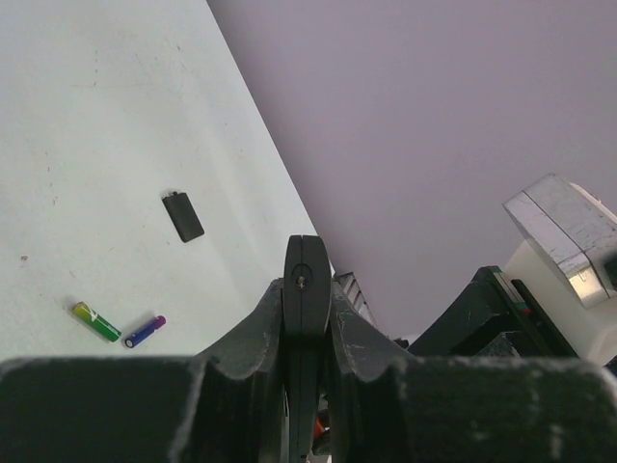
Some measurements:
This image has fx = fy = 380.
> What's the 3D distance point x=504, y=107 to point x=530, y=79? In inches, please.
2.2 inches
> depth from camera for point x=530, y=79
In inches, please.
24.4 inches
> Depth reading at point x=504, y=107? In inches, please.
25.5 inches
